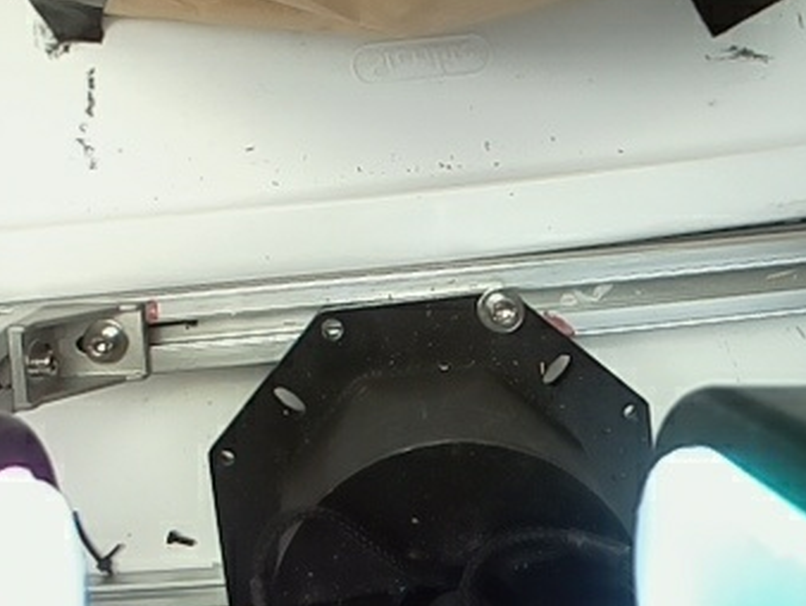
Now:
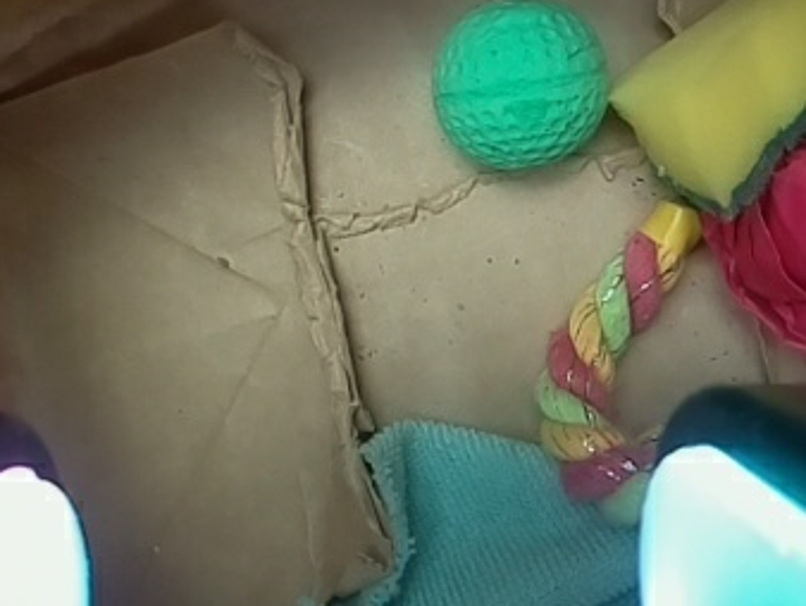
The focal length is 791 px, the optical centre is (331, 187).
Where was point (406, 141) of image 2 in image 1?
out of view
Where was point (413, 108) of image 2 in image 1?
out of view
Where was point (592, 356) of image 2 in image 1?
out of view
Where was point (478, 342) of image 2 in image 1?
out of view
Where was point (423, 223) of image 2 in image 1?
out of view
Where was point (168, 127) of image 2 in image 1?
out of view
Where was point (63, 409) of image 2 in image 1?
out of view
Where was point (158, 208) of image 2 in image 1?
out of view
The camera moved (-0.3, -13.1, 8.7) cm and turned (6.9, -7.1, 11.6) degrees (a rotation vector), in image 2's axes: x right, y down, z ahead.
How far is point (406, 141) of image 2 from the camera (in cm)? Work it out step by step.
Same point in image 1: out of view, so can't triangulate
Depth: about 19.9 cm
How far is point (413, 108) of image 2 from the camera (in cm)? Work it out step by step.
Same point in image 1: out of view, so can't triangulate
Depth: about 20.0 cm
